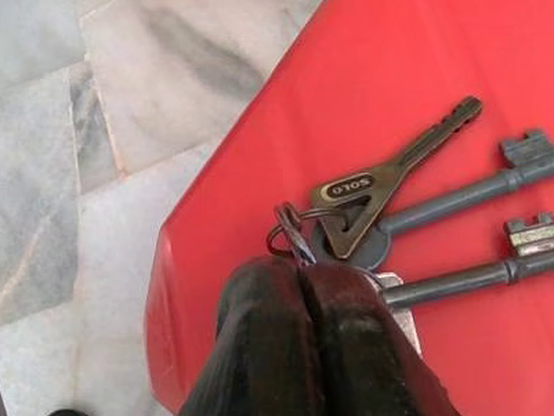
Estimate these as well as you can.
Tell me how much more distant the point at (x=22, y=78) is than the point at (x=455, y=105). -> 63.0 cm.
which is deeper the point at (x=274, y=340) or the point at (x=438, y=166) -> The point at (x=438, y=166).
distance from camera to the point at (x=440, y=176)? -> 14.6 cm.
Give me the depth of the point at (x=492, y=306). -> 13.1 cm.
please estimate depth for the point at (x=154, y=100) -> 72.9 cm.
